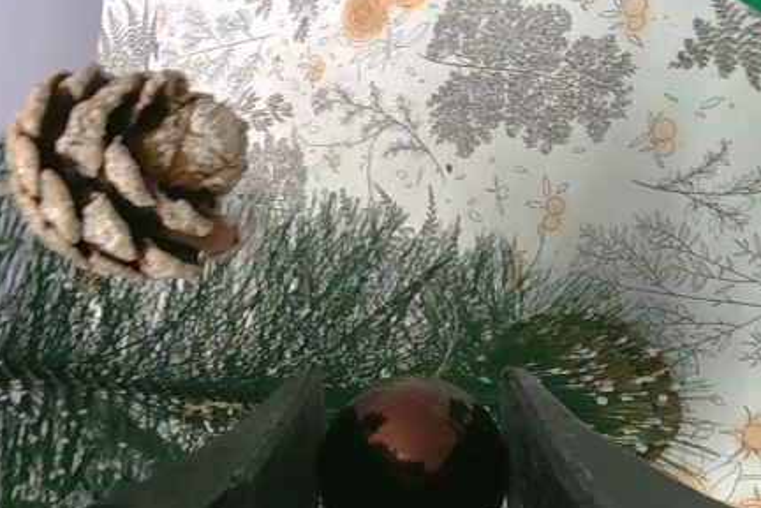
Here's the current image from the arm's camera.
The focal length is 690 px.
<question>What depth would a depth sensor at the camera report for the pine cone?
A. 0.109 m B. 0.152 m C. 0.213 m</question>
<answer>A</answer>
<question>What's the z-distance of the glossy dark brown ball ornament from the camera?
A. 0.245 m B. 0.116 m</question>
<answer>B</answer>
<question>What does the pine cone measure across?
A. 0.018 m B. 0.036 m</question>
<answer>B</answer>
